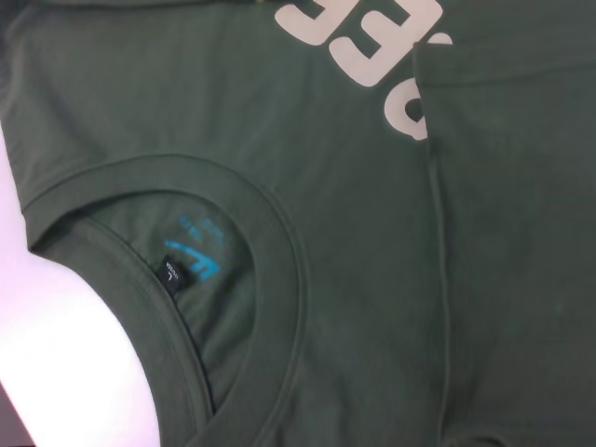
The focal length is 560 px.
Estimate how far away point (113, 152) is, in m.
0.324
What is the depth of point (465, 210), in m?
0.252
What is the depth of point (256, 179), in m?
0.290
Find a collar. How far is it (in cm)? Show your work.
Position in the image: (271, 234)
Opposite edges: (128, 334), (286, 231)
Span in pixels = √((286 - 128)² + (334 - 231)²) = 189 px
Physical span ≈ 9.5 cm
Distance from the camera = focal length × physical span / span in pixels = 560 × 9.5 / 189 = 28.1 cm
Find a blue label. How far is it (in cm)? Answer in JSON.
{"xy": [209, 268], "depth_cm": 28.3}
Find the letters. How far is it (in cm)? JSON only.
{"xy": [372, 37], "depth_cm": 29.5}
